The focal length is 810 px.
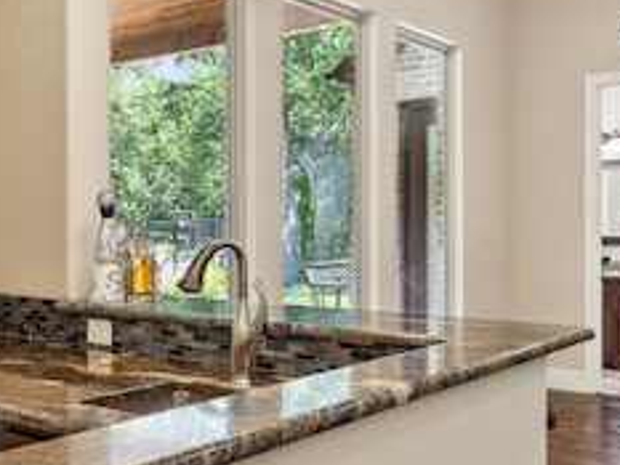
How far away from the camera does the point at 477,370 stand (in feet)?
5.07

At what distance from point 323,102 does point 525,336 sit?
281 cm

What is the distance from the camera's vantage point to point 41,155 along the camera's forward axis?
9.34 feet

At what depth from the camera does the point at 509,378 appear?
1.72 meters

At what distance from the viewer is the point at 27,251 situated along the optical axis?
2921 mm

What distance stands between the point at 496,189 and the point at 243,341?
14.0 feet

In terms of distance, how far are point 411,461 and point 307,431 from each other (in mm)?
336

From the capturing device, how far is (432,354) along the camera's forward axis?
163 cm

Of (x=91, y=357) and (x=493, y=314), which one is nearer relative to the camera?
(x=91, y=357)

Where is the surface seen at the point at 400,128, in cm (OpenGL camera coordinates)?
(61, 67, -522)

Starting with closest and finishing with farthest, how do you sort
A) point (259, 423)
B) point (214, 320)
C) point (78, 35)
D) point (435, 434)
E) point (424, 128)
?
1. point (259, 423)
2. point (435, 434)
3. point (214, 320)
4. point (78, 35)
5. point (424, 128)

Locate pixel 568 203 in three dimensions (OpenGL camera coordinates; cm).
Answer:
(196, 22, -590)

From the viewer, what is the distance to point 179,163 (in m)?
3.68

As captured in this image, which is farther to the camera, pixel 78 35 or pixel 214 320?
pixel 78 35

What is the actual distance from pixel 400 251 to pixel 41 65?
110 inches

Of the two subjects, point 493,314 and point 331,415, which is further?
point 493,314

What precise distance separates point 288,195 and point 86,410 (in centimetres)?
244

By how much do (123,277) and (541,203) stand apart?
13.3 feet

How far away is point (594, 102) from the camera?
5786 millimetres

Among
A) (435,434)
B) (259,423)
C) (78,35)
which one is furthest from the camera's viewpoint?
(78,35)

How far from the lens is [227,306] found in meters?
2.52

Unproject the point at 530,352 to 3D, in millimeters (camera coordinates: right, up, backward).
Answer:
(489, -263, -1727)

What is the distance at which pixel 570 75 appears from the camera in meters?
5.89
